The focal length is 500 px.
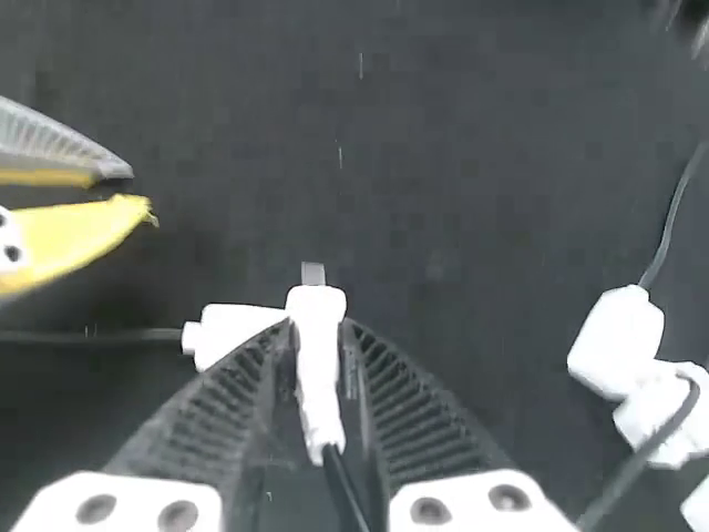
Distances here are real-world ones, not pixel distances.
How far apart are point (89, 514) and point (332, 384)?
0.194 ft

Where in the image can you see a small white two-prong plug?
[316,367]

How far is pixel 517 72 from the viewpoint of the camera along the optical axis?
0.302 m

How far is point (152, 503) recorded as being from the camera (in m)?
0.067

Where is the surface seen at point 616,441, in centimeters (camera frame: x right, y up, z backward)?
(13.2, -9.0, -25.0)

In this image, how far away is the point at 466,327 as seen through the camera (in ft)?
0.821

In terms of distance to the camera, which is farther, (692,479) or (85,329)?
(692,479)

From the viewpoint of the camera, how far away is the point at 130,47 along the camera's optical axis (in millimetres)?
255

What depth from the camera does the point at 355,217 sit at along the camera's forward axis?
255mm

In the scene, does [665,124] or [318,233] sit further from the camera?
[665,124]

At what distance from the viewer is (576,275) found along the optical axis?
0.889ft

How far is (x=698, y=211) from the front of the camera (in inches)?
11.77

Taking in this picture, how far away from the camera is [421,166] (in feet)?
0.884

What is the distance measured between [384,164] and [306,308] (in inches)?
6.30

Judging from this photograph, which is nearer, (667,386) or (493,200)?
(667,386)

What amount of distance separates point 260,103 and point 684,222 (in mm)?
250

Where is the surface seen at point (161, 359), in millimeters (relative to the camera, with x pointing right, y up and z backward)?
(-81, -44, -219)

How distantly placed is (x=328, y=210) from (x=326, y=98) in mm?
63
